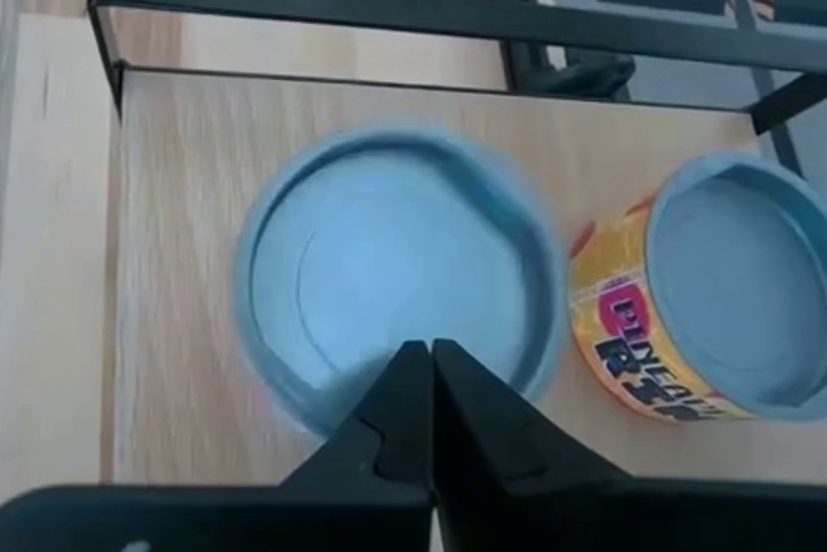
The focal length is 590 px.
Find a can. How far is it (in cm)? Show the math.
Location: (724, 304)
Endpoints: (721, 153), (725, 418)
Apparent size = sqrt((725 - 721)^2 + (418 - 153)^2) = 265 px
Real size: about 5.9 cm
Depth = focal length * real size / apparent size = 590 * 5.9 / 265 = 13.1 cm
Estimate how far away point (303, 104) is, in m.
0.147
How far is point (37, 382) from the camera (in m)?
0.248
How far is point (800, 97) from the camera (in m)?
0.173
